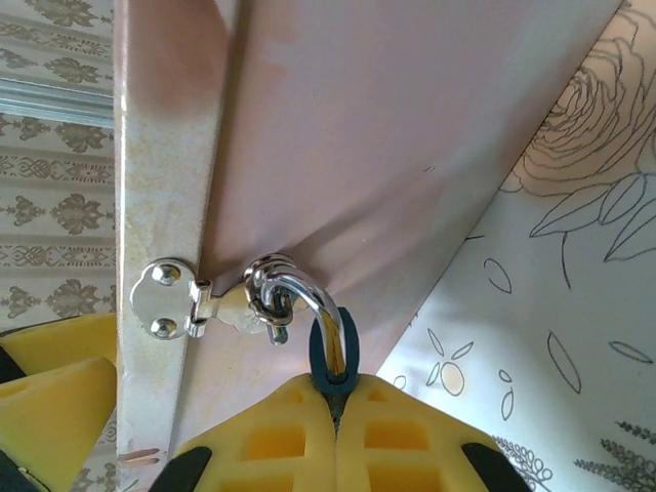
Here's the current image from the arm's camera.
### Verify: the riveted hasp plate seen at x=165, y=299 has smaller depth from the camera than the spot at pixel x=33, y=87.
Yep

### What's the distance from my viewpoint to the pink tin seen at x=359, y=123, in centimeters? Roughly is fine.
The camera is 7 cm from the pink tin seen at x=359, y=123.

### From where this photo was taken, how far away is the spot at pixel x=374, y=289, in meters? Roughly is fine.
It's about 0.11 m away.

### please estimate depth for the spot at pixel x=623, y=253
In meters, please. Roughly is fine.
0.08 m.

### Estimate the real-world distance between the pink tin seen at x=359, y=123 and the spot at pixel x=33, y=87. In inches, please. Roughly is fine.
Around 30 in.

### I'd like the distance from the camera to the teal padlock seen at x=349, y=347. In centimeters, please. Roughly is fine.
About 9 cm.

